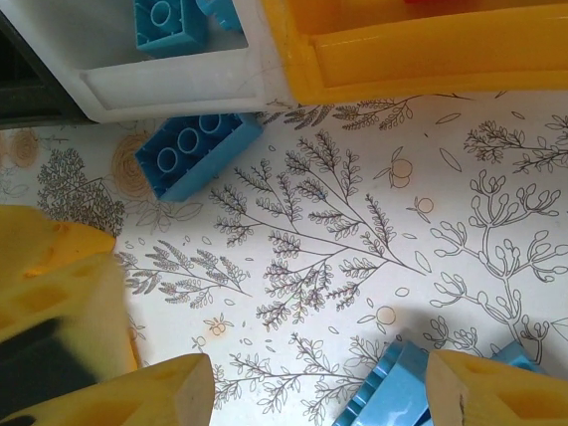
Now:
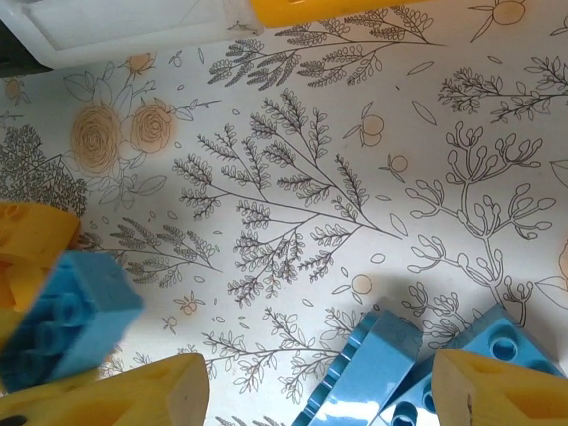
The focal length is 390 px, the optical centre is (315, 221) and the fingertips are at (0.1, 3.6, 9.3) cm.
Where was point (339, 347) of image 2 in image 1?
[362, 374]
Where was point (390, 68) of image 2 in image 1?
[420, 117]
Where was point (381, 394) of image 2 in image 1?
[405, 422]
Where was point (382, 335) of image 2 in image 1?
[406, 366]
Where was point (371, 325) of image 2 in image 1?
[397, 356]
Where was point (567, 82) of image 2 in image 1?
out of view
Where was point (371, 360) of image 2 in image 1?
[396, 390]
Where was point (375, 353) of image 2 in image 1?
[400, 383]
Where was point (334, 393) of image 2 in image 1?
[360, 419]
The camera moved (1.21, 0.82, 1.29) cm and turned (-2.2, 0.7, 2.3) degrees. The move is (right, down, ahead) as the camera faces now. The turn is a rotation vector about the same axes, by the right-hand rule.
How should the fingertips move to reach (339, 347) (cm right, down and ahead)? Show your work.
Match in image 1: (362, 374)
Lens distortion: small
Corrected for the turn = (362, 374) rotated by (2.2, -0.7, -2.3) degrees = (362, 355)
Disparity in x = 362 − 339 = 23 px
Pixels from centre = 362 − 315 = 47 px
Depth = (focal length × move right − pixels from centre × move ahead) ÷ disparity = (390 × 1.21 − 47 × 1.29) ÷ 23 = (471.9 − 60.63) ÷ 23 = 411.27 ÷ 23 = 17.9 cm
Right of the camera = (x − centre x) × depth ÷ focal length = (339 − 315) × 17.9 ÷ 390 = 1.1 cm
Down from the camera = (y − centre y) × depth ÷ focal length = (347 − 221) × 17.9 ÷ 390 = 5.8 cm
From the fingertips = (right, down, depth) − fingertips = (1.1, 5.8, 17.9) − (0.1, 3.6, 9.3) = (1.0, 2.2, 8.6) cm
Between the fingers? no
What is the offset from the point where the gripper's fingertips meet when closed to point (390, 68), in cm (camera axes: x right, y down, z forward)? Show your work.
Match in image 1: (420, 117)
Lens distortion: small
Corrected for the turn = (420, 117) rotated by (2.2, -0.7, -2.3) degrees = (411, 97)
Disparity in y = 97 − 68 = 29 px
Pixels from centre = 97 − 221 = -124 px
Depth = (focal length × move down − pixels from centre × move ahead) ÷ disparity = (390 × 0.82 − (-124) × 1.29) ÷ 29 = (319.8 − (-159.96)) ÷ 29 = 479.76 ÷ 29 = 16.5 cm
Right of the camera = (x − centre x) × depth ÷ focal length = (390 − 315) × 16.5 ÷ 390 = 3.2 cm
Down from the camera = (y − centre y) × depth ÷ focal length = (68 − 221) × 16.5 ÷ 390 = -6.5 cm
From the fingertips = (right, down, depth) − fingertips = (3.2, -6.5, 16.5) − (0.1, 3.6, 9.3) = (3.1, -10.1, 7.2) cm
Between the fingers? no
